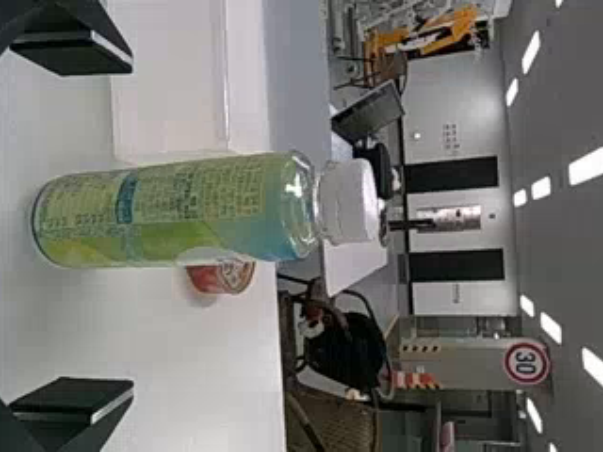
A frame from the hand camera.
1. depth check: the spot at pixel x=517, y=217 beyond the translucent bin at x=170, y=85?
yes
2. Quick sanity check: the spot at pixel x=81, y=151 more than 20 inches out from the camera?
no
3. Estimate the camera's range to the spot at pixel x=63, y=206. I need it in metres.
That's 0.220 metres.
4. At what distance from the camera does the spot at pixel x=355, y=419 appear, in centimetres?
150.3 centimetres from the camera.
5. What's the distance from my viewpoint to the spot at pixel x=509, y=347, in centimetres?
The spot at pixel x=509, y=347 sits about 437.7 centimetres away.
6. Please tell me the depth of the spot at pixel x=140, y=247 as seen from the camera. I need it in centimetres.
That's 20.6 centimetres.
